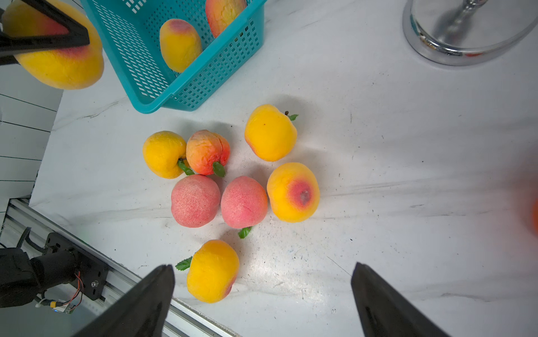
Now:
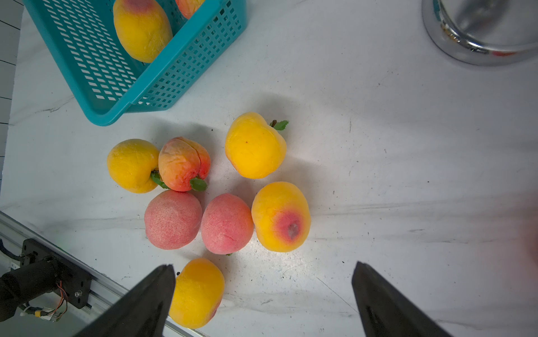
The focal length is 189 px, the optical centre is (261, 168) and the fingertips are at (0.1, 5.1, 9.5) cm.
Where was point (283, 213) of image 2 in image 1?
[296, 181]
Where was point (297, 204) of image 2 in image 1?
[307, 176]
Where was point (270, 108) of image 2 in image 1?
[282, 106]
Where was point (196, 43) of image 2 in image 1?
[225, 52]
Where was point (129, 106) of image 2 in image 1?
[168, 98]
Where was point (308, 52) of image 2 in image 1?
[313, 61]
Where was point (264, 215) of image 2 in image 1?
[278, 184]
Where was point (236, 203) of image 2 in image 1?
[253, 181]
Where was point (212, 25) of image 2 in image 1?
[238, 38]
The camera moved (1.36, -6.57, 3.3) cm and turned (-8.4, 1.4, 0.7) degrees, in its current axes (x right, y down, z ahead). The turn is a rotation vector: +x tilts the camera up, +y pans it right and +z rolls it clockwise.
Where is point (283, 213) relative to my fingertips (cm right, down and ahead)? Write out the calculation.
Same point in image 1: (296, 181)
Lens distortion: small
With the camera's turn undone = (296, 181) rotated by (8.4, -1.4, -0.7) degrees = (291, 153)
Disparity in y = 153 − 213 = -60 px
Pixels from centre = 153 − 168 = -15 px
Depth = (focal length × move down − pixels from centre × move ahead) ÷ disparity = (189 × (-6.57) − (-15) × 3.3) ÷ (-60) = (-1241.73 − (-49.5)) ÷ (-60) = -1192.23 ÷ (-60) = 19.9 cm
Right of the camera ≈ 2.3 cm
Down from the camera ≈ 4.4 cm
Offset = (right, down, depth) − fingertips = (2.3, 4.4, 19.9) − (0.1, 5.1, 9.5) = (2.2, -0.7, 10.4) cm
Is that point where the fingertips would close? no
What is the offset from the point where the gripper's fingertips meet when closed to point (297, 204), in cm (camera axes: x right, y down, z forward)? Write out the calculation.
Same point in image 1: (307, 176)
Lens distortion: small
With the camera's turn undone = (307, 176) rotated by (8.4, -1.4, -0.7) degrees = (302, 148)
Disparity in y = 148 − 204 = -56 px
Pixels from centre = 148 − 168 = -20 px
Depth = (focal length × move down − pixels from centre × move ahead) ÷ disparity = (189 × (-6.57) − (-20) × 3.3) ÷ (-56) = (-1241.73 − (-66)) ÷ (-56) = -1175.73 ÷ (-56) = 21.0 cm
Right of the camera ≈ 3.9 cm
Down from the camera ≈ 3.7 cm
Offset = (right, down, depth) − fingertips = (3.9, 3.7, 21.0) − (0.1, 5.1, 9.5) = (3.8, -1.4, 11.5) cm
Is that point where the fingertips would close? no
